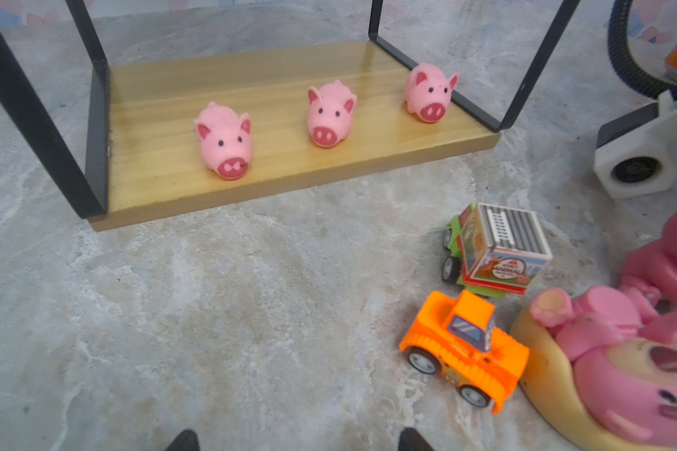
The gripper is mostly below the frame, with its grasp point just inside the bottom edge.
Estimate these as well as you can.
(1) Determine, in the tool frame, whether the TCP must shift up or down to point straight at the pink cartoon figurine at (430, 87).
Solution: up
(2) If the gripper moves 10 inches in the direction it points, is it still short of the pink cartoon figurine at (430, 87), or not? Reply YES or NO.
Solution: NO
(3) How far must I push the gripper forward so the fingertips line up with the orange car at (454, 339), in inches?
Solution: 1.3 inches
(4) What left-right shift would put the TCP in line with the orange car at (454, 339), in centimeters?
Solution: 6.2 centimeters right
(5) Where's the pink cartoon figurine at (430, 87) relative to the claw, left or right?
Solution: right
